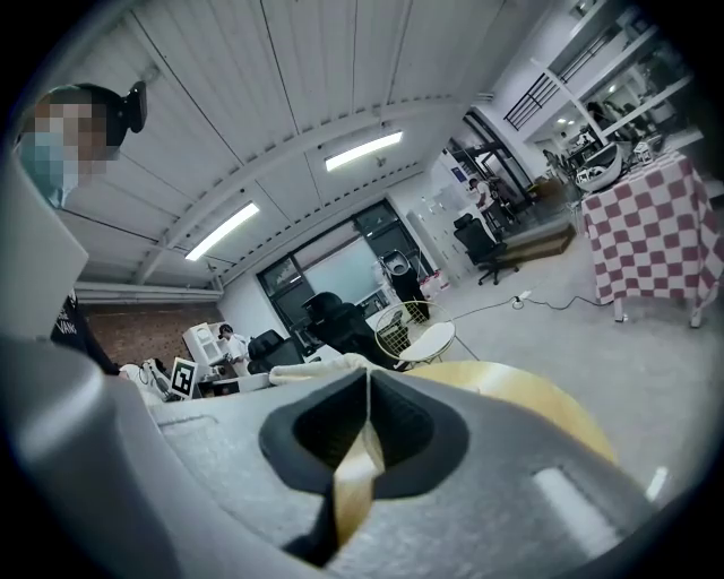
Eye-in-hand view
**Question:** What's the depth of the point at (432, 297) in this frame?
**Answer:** Close to 3.111 metres.

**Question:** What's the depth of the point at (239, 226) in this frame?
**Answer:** Close to 2.410 metres.

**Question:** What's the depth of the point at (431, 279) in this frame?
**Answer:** Close to 3.146 metres.

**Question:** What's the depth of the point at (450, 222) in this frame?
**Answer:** Close to 3.274 metres.

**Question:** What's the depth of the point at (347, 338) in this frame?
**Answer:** Close to 1.208 metres.

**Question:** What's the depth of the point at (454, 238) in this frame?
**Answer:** Close to 3.258 metres.

